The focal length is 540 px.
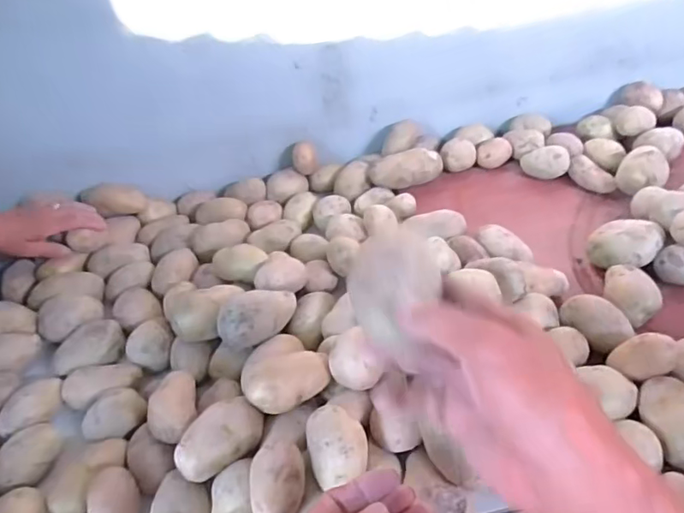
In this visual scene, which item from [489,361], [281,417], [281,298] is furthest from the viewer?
[281,298]

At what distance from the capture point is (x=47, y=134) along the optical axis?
2.581 ft

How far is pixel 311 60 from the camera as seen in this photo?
0.77 m

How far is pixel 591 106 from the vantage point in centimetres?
91.2

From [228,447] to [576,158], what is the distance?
0.64 meters

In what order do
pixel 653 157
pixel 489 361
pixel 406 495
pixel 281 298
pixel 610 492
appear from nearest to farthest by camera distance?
pixel 610 492, pixel 489 361, pixel 406 495, pixel 281 298, pixel 653 157

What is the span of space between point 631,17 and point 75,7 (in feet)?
2.67

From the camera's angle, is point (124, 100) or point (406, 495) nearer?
point (406, 495)

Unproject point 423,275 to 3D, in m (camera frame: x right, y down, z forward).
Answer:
(0.052, 0.012, 0.343)

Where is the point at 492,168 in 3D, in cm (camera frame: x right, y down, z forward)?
(23.4, -13.7, 84.1)

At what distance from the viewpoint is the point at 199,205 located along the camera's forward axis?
822 mm

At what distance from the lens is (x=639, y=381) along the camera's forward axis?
0.50 meters

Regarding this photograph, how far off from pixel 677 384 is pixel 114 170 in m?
0.77

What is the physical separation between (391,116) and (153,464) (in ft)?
1.96

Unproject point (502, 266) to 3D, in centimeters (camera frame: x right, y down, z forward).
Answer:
(17.4, 1.1, 58.3)

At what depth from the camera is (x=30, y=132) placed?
78.1 centimetres

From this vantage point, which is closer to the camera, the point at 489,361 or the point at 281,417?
the point at 489,361

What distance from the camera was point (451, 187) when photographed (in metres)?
0.81

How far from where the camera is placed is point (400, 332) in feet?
1.04

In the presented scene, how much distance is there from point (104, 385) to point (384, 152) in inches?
20.35

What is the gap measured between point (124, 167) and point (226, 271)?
29.1 centimetres

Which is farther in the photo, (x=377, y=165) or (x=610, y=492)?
(x=377, y=165)

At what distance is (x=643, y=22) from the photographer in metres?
0.84
